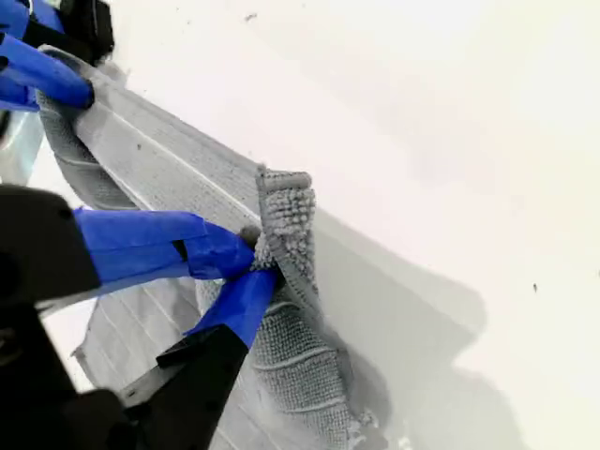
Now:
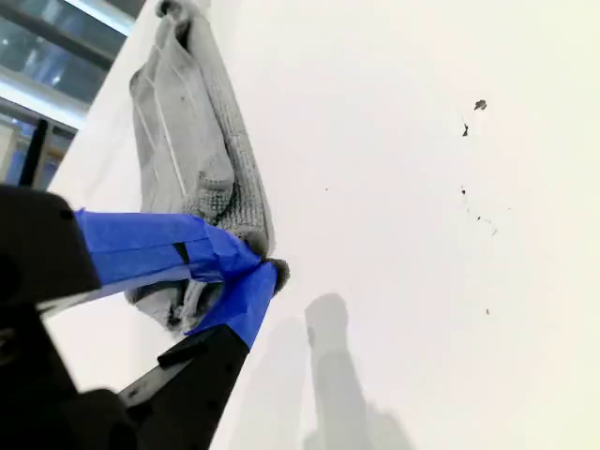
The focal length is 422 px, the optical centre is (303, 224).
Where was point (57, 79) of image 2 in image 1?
out of view
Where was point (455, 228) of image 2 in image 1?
out of view
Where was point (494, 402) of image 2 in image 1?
out of view
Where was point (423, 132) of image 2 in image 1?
out of view
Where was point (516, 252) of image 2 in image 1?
out of view
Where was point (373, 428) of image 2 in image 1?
out of view
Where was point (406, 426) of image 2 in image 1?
out of view
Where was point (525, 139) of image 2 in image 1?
out of view
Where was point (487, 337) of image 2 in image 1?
out of view
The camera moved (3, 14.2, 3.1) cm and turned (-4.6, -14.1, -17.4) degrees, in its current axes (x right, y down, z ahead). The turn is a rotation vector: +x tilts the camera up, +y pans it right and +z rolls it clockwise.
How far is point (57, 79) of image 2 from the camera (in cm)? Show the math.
In image 1: out of view, so can't triangulate
Depth ≈ 244.9 cm
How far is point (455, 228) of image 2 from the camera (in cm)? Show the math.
In image 1: out of view, so can't triangulate
Depth ≈ 12.5 cm
